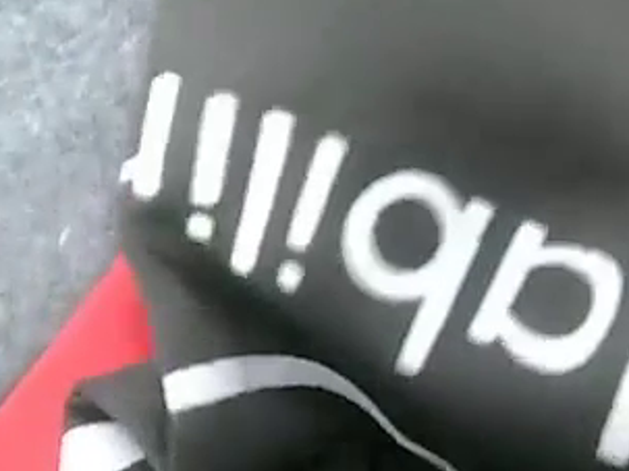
the red shirt at (30, 459) observed depth	17 centimetres.
measured depth of the point at (11, 333)	19 centimetres.
spatial distance the point at (17, 94) to the red shirt at (30, 459)	7 centimetres.
